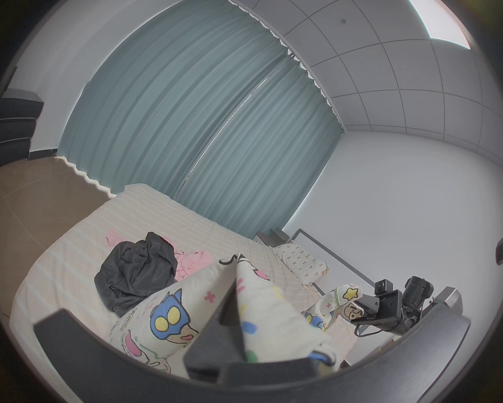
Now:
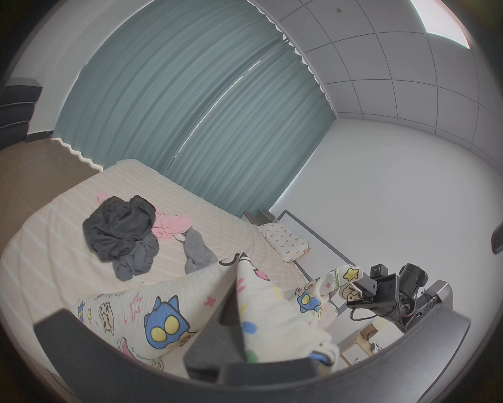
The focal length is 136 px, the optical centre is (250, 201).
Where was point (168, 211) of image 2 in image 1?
[185, 245]
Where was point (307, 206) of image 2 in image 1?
[322, 224]
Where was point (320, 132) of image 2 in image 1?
[329, 146]
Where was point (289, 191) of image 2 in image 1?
[301, 209]
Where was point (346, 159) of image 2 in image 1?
[359, 173]
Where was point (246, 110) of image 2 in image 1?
[257, 129]
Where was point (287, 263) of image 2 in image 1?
[306, 286]
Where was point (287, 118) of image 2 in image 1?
[297, 135]
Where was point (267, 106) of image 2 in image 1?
[277, 124]
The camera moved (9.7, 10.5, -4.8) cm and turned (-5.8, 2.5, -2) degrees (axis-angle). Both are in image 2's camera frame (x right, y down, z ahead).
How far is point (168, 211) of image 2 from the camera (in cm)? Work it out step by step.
Same point in image 1: (185, 245)
Lens distortion: too large to triangulate
Depth by eye ≈ 77.0 cm
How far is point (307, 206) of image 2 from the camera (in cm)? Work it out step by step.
Same point in image 1: (322, 224)
Lens distortion: too large to triangulate
Depth by eye ≈ 182.5 cm
